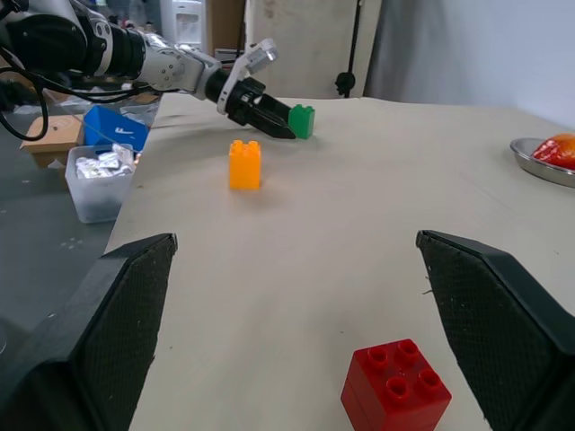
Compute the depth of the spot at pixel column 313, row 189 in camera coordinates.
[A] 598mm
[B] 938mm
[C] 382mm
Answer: [C]
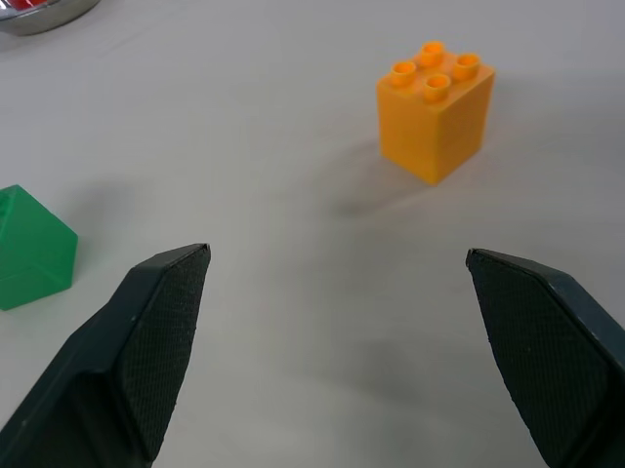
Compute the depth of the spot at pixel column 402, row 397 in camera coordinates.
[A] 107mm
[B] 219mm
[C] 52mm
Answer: [A]
